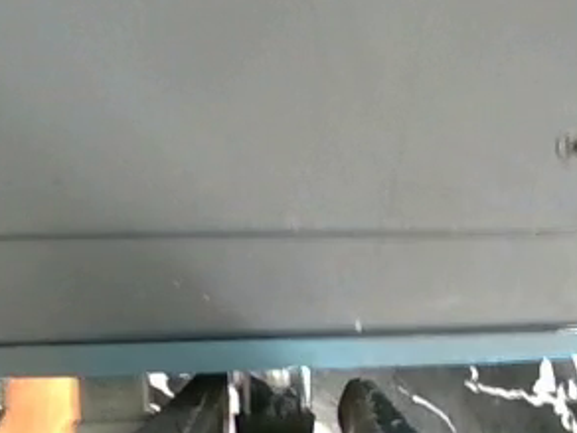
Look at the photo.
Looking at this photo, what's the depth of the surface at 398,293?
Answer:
12.3 cm
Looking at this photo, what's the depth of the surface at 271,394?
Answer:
12.8 cm
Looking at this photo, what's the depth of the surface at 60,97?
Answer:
12.0 cm
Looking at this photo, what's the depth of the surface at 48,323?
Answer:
11.4 cm
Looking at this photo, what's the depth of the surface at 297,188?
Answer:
12.4 cm
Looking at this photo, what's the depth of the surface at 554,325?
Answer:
12.6 cm
